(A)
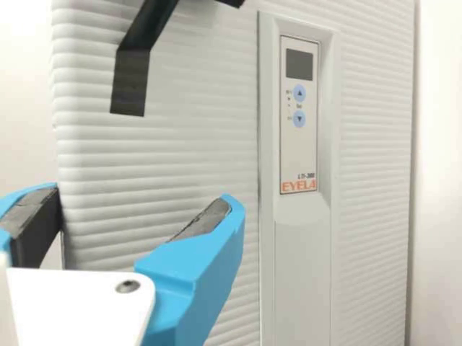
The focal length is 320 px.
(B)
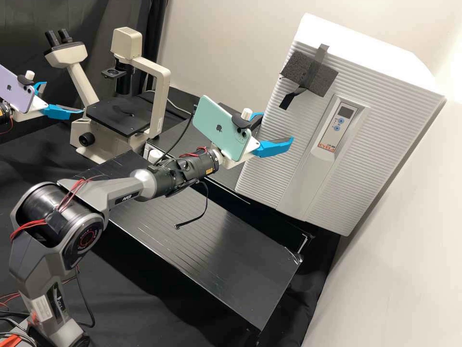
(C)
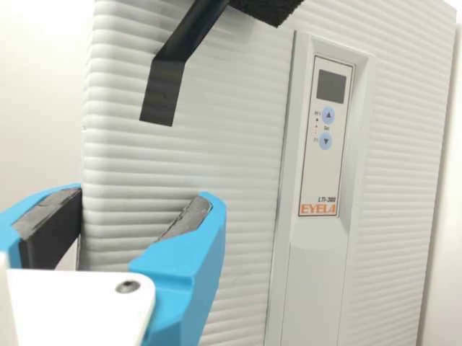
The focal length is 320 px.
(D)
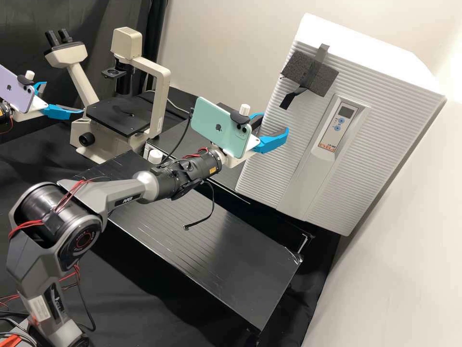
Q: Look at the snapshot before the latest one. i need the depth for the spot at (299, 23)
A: It's about 128 mm away.
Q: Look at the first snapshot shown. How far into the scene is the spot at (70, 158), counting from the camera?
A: 100 mm.
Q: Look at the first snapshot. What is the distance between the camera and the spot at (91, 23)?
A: The depth is 101 mm.
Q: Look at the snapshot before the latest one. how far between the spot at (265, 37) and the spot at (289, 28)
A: That's roughly 12 mm.
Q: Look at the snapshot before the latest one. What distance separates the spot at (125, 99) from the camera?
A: Looks like 101 mm.
